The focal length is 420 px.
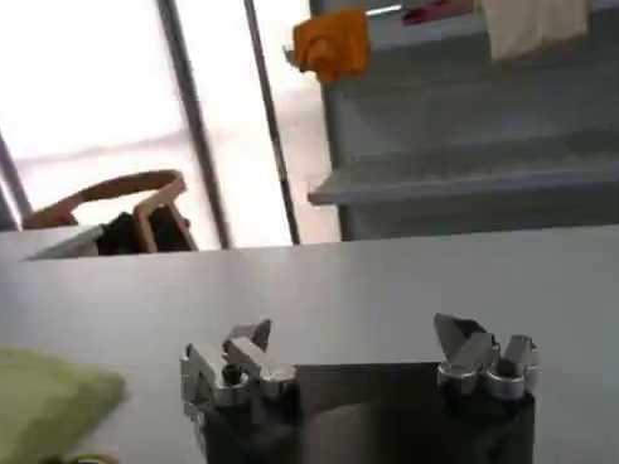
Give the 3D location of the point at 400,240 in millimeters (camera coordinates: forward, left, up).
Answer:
(535, -119, -11)

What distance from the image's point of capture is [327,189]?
1158mm

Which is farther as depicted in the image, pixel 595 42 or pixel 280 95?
pixel 280 95

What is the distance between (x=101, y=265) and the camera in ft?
2.232

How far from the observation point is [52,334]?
480 mm

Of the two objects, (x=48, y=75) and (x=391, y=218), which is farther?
(x=48, y=75)

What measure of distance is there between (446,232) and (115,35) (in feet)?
5.344

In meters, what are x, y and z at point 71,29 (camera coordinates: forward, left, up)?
(1.943, 1.048, 0.893)

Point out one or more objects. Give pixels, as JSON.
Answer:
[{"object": "shirt", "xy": [11, 400]}]

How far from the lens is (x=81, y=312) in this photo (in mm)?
521

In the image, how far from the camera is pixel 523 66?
3.891ft

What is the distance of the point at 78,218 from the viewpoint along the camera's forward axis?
2.144 meters

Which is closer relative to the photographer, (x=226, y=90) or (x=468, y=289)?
(x=468, y=289)

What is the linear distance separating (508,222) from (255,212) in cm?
109.8

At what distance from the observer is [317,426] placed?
0.124 m

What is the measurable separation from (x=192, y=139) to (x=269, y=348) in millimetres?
1692

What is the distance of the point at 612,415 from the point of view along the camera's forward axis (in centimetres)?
22.2

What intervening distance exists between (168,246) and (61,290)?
3.916ft
